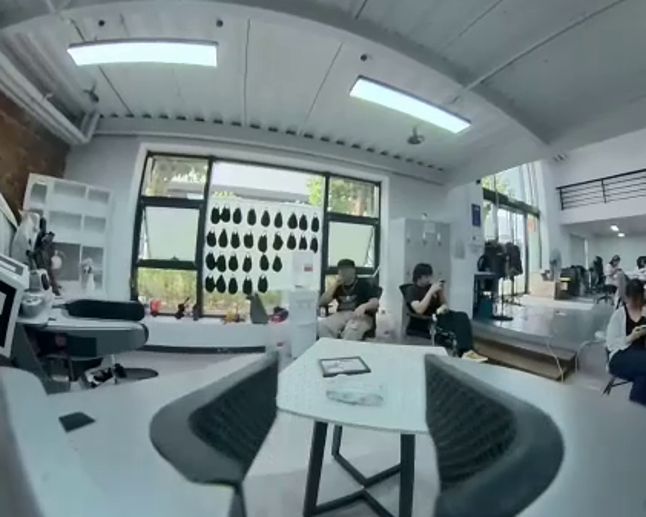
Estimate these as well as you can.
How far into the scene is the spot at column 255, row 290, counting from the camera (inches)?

126in

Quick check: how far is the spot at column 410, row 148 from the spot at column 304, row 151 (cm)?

151cm

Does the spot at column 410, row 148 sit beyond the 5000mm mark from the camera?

Nope

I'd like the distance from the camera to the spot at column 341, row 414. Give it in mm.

629mm

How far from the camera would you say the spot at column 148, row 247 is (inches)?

110in

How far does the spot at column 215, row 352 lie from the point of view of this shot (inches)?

107in

